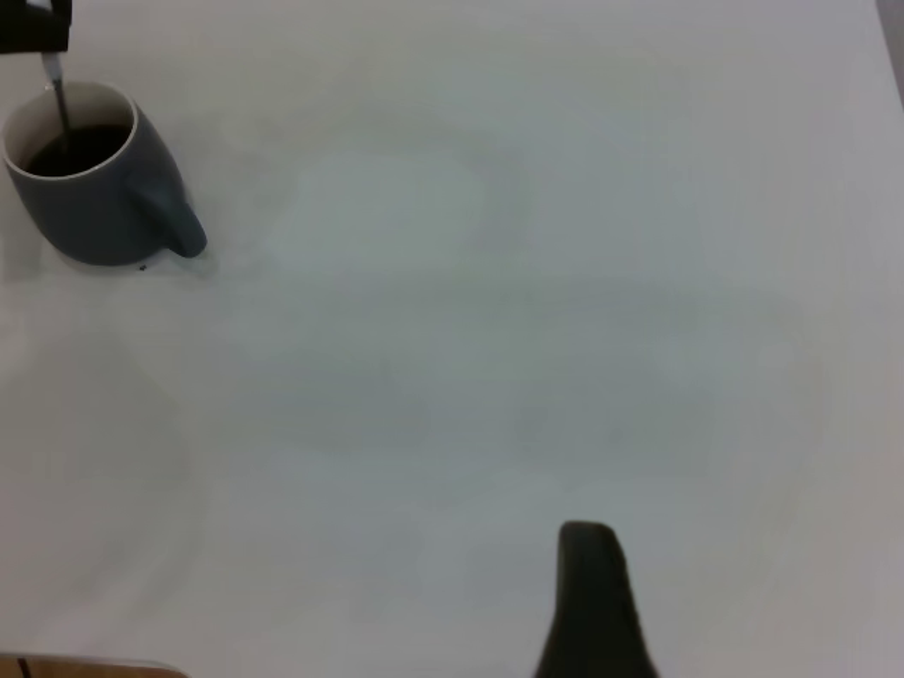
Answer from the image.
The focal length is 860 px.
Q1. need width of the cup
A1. About 95 millimetres, judging by the image.

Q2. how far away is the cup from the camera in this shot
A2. Estimated at 523 millimetres.

